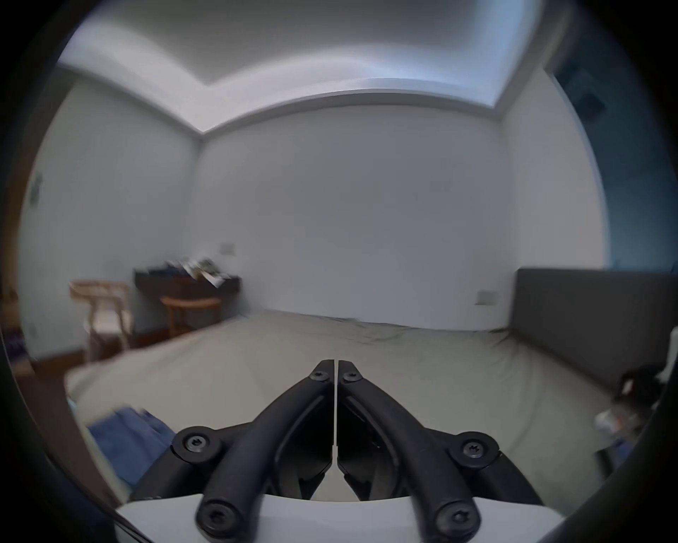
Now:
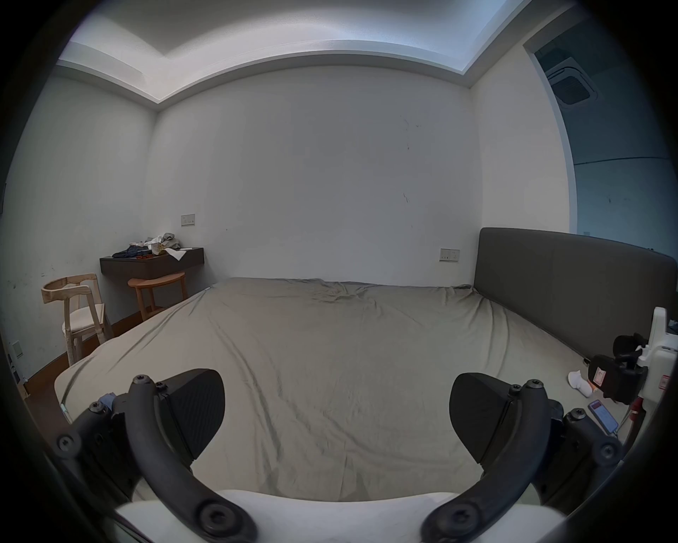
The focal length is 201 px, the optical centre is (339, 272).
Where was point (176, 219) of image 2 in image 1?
[214, 246]
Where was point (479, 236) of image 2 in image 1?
[515, 277]
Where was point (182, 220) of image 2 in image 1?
[220, 248]
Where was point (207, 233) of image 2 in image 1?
[245, 264]
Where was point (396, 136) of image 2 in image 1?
[433, 177]
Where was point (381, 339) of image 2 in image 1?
[417, 384]
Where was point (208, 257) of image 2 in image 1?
[245, 287]
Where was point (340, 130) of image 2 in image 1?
[380, 171]
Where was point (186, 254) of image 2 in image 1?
[223, 281]
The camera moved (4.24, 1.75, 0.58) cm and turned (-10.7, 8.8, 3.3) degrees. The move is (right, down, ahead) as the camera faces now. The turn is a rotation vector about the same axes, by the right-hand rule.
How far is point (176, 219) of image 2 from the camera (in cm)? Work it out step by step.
Match in image 1: (214, 246)
Lens distortion: too large to triangulate
Depth by eye ≈ 142.4 cm
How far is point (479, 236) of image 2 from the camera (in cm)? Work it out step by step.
Match in image 1: (515, 277)
Lens distortion: too large to triangulate
Depth by eye ≈ 135.8 cm
